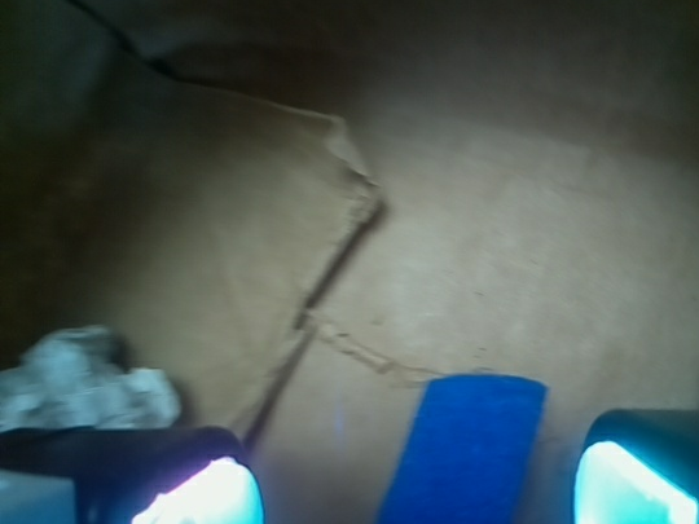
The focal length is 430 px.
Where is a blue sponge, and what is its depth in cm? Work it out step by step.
Location: (444, 522)
Endpoints: (392, 481), (512, 513)
Size in the image = √((512 − 392)² + (513 − 481)²) = 124 px
True size ≈ 3.0 cm
Depth = focal length × true size / size in the image = 430 × 3.0 / 124 = 10.4 cm
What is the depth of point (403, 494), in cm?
10.7
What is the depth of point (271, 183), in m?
0.13
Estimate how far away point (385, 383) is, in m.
0.11
